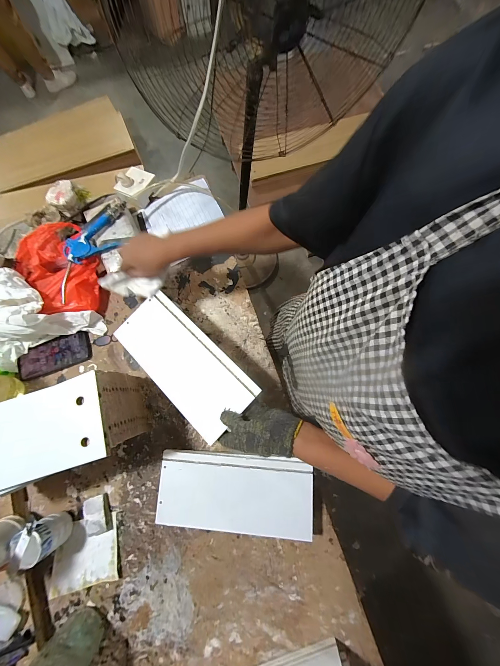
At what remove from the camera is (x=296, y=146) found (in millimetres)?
816

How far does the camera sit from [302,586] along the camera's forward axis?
47.4cm

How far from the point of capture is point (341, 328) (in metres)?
0.252

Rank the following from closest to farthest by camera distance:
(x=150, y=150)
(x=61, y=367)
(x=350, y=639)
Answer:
1. (x=350, y=639)
2. (x=61, y=367)
3. (x=150, y=150)

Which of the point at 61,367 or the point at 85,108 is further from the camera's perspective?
the point at 85,108

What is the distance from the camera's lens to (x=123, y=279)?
523 mm

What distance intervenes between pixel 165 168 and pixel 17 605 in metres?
2.010

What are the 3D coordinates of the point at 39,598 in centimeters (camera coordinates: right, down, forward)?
(-39.4, 49.8, 46.9)

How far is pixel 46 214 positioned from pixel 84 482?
0.658m

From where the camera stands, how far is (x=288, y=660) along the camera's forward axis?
439 mm

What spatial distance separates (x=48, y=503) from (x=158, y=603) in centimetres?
30.1

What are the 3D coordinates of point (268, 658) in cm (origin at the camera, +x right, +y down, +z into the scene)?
(3.3, 58.5, 45.1)

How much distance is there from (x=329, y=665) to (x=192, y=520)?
12.27 inches

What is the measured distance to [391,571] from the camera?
41.49 inches

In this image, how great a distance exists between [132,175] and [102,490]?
77.9 centimetres

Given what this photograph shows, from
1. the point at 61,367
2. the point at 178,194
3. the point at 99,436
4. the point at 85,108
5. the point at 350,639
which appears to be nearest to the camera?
the point at 99,436

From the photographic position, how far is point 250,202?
1459 mm

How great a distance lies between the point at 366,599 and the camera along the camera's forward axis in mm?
1017

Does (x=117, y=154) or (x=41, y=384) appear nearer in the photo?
(x=41, y=384)

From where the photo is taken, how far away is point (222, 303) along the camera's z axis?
61.8cm

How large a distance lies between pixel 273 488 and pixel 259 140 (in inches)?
36.54

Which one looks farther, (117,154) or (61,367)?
(117,154)

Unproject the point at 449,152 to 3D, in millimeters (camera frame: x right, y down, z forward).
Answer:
(124, -112, 156)
